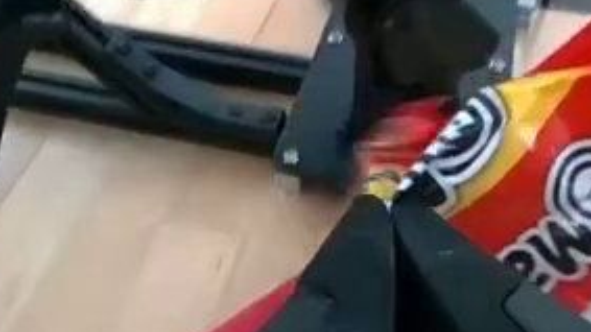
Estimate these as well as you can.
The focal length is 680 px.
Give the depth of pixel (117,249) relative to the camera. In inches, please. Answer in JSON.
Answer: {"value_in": 14.7}
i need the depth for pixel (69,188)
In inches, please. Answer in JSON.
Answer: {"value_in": 15.8}
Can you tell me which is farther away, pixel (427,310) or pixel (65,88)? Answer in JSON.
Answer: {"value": "pixel (65,88)"}
